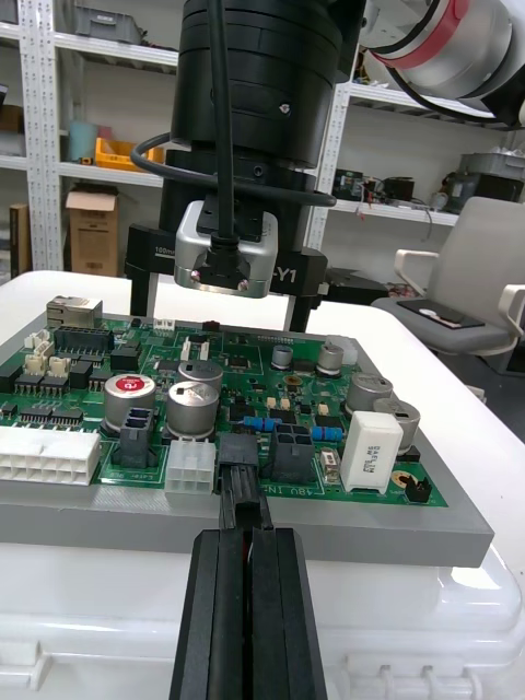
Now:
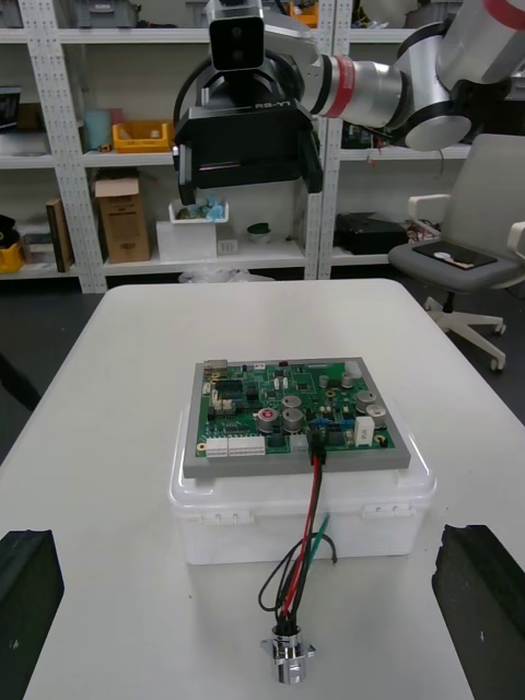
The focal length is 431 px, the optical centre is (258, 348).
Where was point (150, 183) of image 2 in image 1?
[130, 205]
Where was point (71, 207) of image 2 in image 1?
[37, 214]
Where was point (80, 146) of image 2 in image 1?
[58, 152]
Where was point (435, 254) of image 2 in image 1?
[421, 310]
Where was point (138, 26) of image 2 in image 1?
[139, 45]
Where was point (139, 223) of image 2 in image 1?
[110, 243]
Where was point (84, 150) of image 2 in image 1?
[63, 159]
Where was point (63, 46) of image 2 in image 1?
[58, 50]
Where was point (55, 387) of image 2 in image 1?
out of view
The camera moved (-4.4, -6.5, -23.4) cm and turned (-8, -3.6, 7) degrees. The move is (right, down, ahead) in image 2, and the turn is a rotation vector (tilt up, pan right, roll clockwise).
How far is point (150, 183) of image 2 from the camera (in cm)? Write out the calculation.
In image 1: (130, 205)
Lens distortion: small
With the camera's turn undone = (130, 205) rotated by (8, 3.6, -7) degrees = (132, 154)
Disparity in y = 154 − 183 = -29 px
Pixels from centre = 154 − 348 = -194 px
Depth = (focal length × move down − pixels from centre × move ahead) ÷ disparity = (431 × (-6.5) − (-194) × (-23.4)) ÷ (-29) = (-2801.5 − 4539.6) ÷ (-29) = -7341.1 ÷ (-29) = 253.1 cm
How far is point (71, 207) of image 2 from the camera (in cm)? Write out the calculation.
In image 1: (37, 214)
Lens distortion: small
With the camera's turn undone = (37, 214) rotated by (8, 3.6, -7) degrees = (42, 178)
Disparity in x = 42 − 71 = -29 px
Pixels from centre = 42 − 258 = -216 px
Depth = (focal length × move right − pixels from centre × move ahead) ÷ disparity = (431 × (-4.4) − (-216) × (-23.4)) ÷ (-29) = (-1896.4 − 5054.4) ÷ (-29) = -6950.8 ÷ (-29) = 239.7 cm
